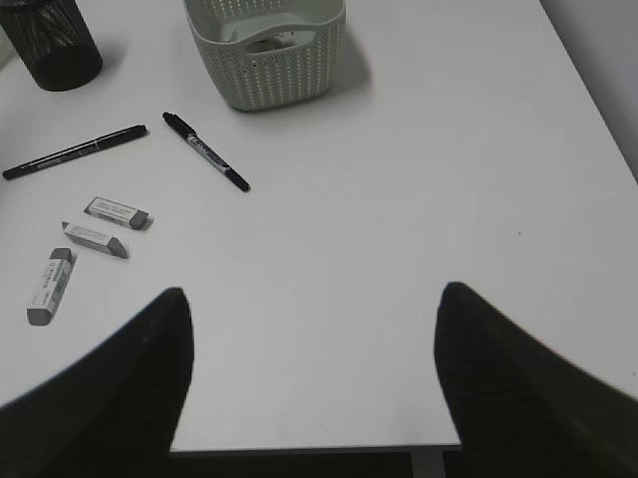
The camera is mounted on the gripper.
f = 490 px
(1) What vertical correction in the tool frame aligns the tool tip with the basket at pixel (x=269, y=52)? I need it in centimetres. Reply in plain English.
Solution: For the arm to point straight at the basket at pixel (x=269, y=52), its up/down shift in the gripper's own frame is 3cm up.
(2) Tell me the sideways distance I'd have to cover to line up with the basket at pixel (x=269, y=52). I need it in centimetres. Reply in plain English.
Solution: The off-center distance of the basket at pixel (x=269, y=52) from the gripper centerline is 4cm to the left.
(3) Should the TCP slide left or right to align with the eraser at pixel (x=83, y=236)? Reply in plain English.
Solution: The eraser at pixel (x=83, y=236) is positioned to the gripper's left.
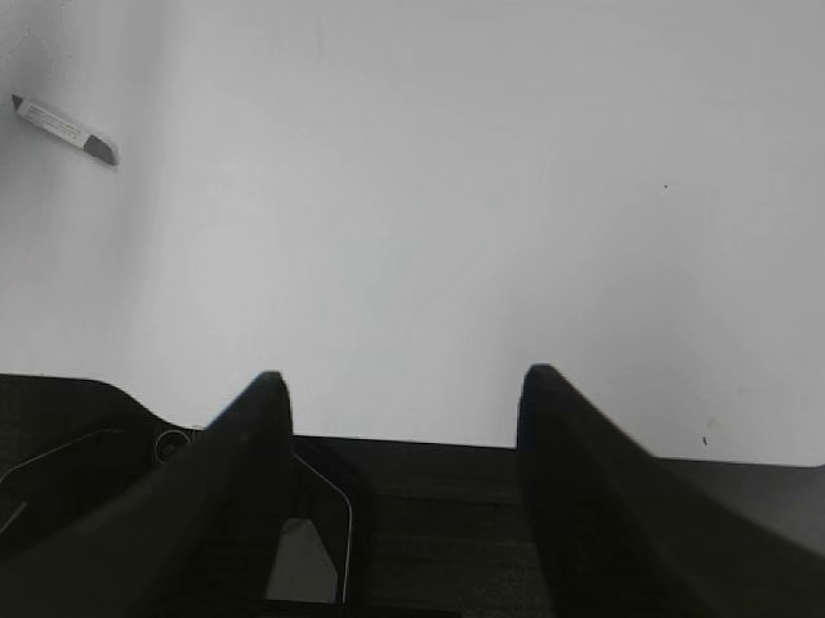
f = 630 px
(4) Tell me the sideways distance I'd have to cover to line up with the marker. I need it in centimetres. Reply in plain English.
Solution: The off-center distance of the marker from the gripper centerline is 21cm to the left.
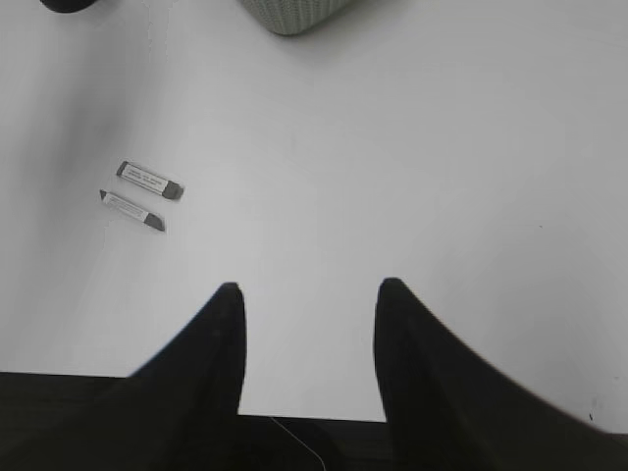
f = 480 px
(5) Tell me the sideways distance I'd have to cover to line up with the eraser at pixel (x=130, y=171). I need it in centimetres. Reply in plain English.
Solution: The off-center distance of the eraser at pixel (x=130, y=171) from the gripper centerline is 16cm to the left.
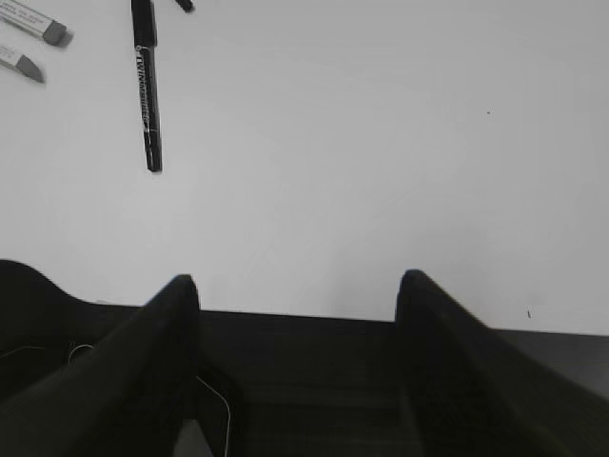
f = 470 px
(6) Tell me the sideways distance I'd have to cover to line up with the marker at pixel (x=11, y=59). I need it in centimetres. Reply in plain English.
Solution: The off-center distance of the marker at pixel (x=11, y=59) from the gripper centerline is 19cm to the left.
